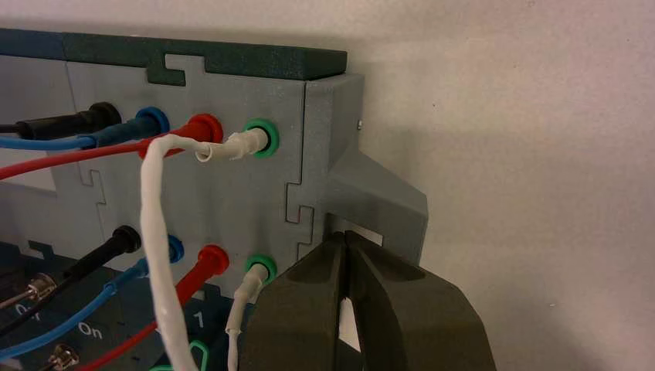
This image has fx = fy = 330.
In camera coordinates, the surface at column 505, row 82 has a depth of 0.11 m.
The range from the camera to the surface at column 377, row 144 is 0.13 m.
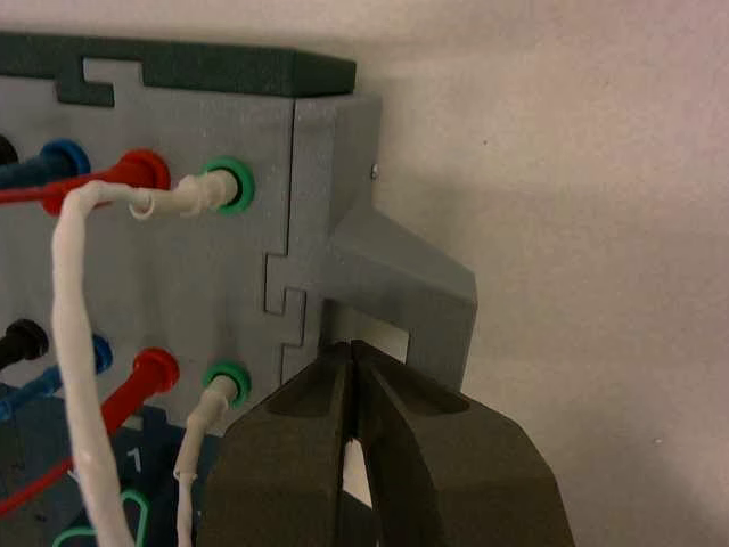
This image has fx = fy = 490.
In camera coordinates, the surface at column 727, row 49 has a depth of 0.11 m.
The range from the camera to the surface at column 619, row 262 is 0.13 m.
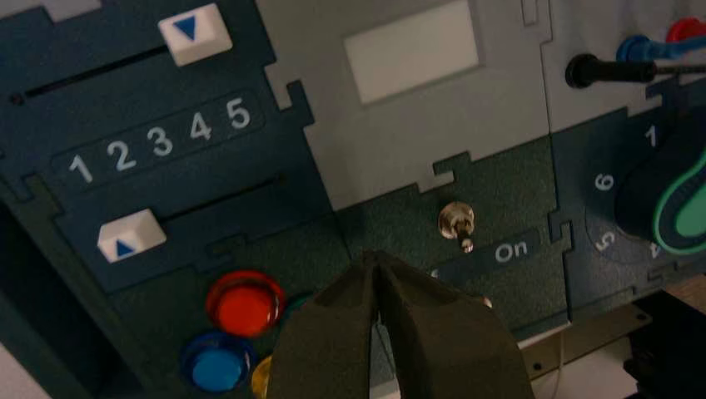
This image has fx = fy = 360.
In camera coordinates, the surface at column 128, row 125 has a depth of 0.13 m.
The range from the camera to the surface at column 465, row 182 is 0.15 m.
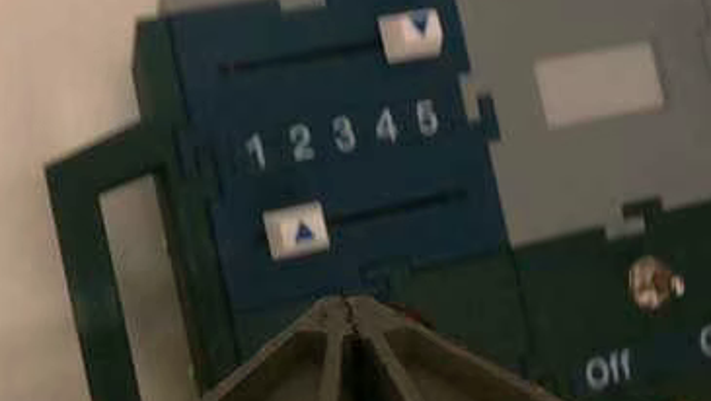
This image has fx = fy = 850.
In camera coordinates, the surface at column 261, row 168 has a depth of 0.27 m.
The range from the camera to the surface at column 653, row 65 is 0.31 m.
